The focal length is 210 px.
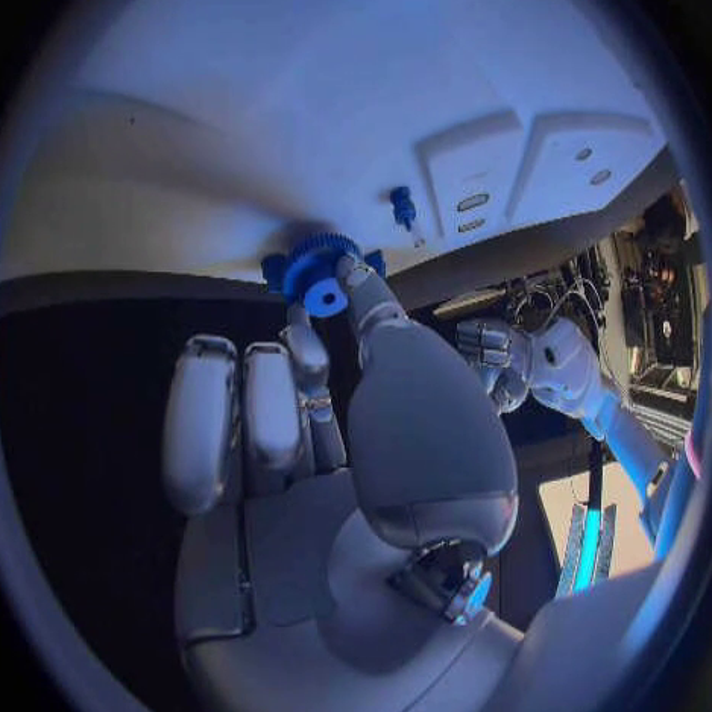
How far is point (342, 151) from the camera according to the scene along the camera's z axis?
0.241 ft

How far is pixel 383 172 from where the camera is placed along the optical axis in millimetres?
91

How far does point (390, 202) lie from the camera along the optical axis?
11.8 cm

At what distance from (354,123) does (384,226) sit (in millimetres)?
90

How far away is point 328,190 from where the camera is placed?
0.317 feet

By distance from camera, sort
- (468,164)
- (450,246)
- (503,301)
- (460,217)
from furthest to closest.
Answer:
(503,301) → (450,246) → (460,217) → (468,164)

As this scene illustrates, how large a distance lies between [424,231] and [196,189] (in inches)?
6.61

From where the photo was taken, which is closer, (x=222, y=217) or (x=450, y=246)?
(x=222, y=217)

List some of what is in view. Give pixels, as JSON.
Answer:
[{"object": "gear", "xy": [318, 269]}]

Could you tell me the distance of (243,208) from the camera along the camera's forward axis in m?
0.088

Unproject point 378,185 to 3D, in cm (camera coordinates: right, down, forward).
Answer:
(1.3, -7.7, 10.1)

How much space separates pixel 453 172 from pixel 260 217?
110 millimetres

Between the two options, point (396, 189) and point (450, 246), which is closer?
point (396, 189)

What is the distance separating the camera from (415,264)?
9.59 inches

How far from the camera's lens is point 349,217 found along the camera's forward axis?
0.415 ft

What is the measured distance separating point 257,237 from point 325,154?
6.9cm

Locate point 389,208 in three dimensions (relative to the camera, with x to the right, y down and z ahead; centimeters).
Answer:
(2.3, -8.0, 12.5)

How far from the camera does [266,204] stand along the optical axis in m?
0.092
